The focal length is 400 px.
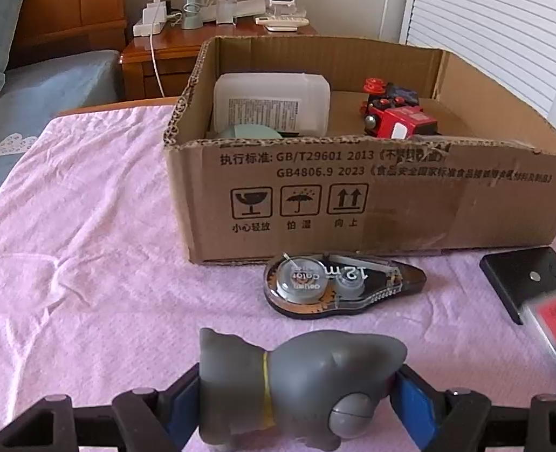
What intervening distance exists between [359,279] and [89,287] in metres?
0.148

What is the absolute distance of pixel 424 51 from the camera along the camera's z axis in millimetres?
382

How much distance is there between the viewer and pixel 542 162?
0.629 ft

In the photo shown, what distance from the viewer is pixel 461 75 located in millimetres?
357

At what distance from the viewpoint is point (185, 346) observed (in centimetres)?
18.2

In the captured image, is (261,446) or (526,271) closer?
(261,446)

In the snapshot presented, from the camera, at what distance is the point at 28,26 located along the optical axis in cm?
82.5

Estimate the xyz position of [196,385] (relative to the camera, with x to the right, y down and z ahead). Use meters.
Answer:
(-0.027, 0.051, 0.121)

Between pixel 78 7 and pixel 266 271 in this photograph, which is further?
pixel 78 7

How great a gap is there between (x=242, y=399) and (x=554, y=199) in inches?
8.62

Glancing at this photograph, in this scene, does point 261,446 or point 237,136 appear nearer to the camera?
point 261,446

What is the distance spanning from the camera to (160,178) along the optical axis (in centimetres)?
29.1

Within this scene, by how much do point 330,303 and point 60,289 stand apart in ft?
0.498

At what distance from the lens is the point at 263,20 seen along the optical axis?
925mm

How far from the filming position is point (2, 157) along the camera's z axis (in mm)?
498

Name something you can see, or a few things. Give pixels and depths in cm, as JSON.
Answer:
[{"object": "correction-tape dispenser", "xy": [342, 283], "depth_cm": 20.2}, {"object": "cardboard box", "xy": [377, 194], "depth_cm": 20.0}, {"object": "pink cloth", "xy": [64, 265], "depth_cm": 21.8}, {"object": "red toy train", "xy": [396, 116], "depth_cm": 27.4}, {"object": "white container", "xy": [272, 100], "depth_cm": 27.5}]

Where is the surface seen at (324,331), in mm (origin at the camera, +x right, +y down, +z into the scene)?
(15, 33, 124)

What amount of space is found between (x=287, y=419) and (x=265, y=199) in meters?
0.107
